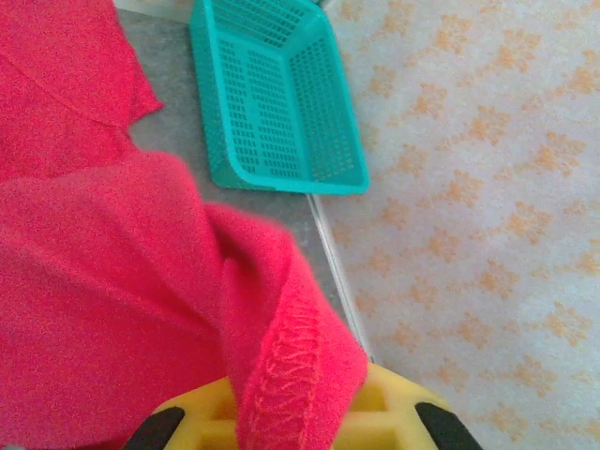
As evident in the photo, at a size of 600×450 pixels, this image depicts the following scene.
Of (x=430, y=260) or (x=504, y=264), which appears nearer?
(x=504, y=264)

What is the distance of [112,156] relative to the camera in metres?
0.436

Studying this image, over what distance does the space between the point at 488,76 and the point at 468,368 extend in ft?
1.441

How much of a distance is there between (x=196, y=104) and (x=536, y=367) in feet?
2.020

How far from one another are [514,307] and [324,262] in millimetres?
286

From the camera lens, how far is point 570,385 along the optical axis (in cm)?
48.7

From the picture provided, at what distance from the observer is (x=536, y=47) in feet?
1.478

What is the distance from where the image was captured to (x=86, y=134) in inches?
16.71

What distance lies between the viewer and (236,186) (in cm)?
51.2

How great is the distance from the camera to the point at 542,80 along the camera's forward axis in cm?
45.2

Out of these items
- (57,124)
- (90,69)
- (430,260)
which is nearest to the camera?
(57,124)

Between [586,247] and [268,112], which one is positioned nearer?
[586,247]

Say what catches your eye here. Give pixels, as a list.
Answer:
- red t-shirt [112, 282]

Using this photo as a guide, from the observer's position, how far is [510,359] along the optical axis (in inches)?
21.07

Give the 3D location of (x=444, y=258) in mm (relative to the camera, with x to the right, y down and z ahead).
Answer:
(236, 51, 580)

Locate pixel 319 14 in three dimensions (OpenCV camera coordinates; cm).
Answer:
(4.1, -36.7, 63.6)

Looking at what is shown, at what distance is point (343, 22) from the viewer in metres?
0.635

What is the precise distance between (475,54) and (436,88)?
0.065 m
